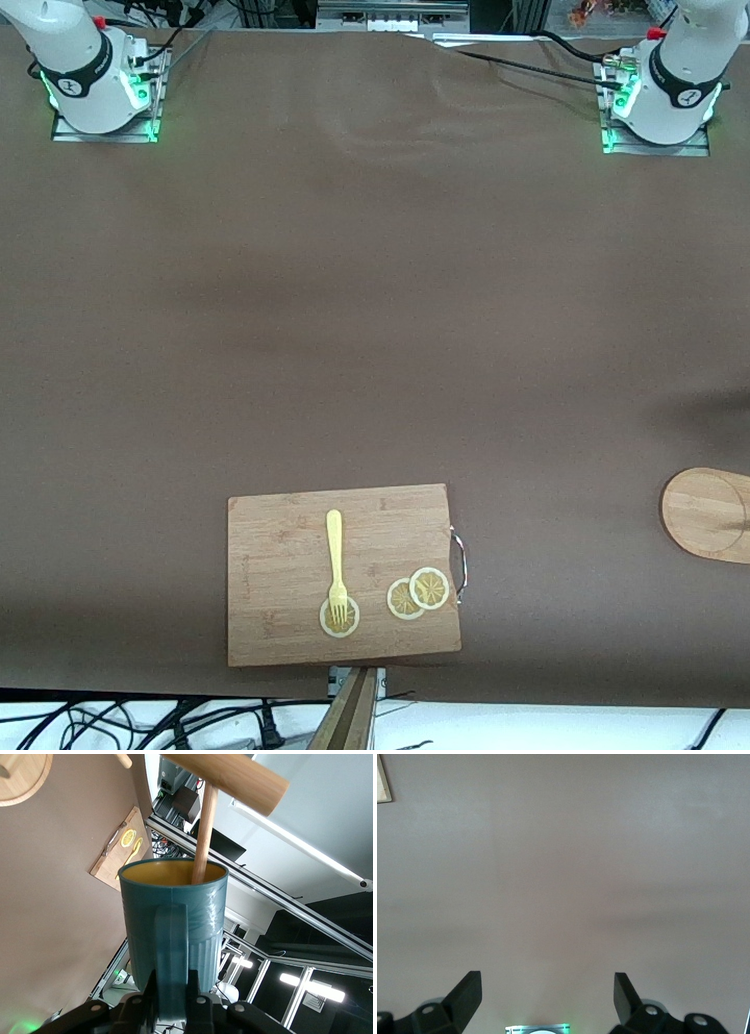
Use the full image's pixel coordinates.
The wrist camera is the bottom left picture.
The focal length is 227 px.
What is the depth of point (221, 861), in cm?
78.7
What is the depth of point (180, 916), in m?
0.130
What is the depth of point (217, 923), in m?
0.162
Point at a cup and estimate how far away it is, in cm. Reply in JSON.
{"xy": [173, 929], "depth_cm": 12.5}
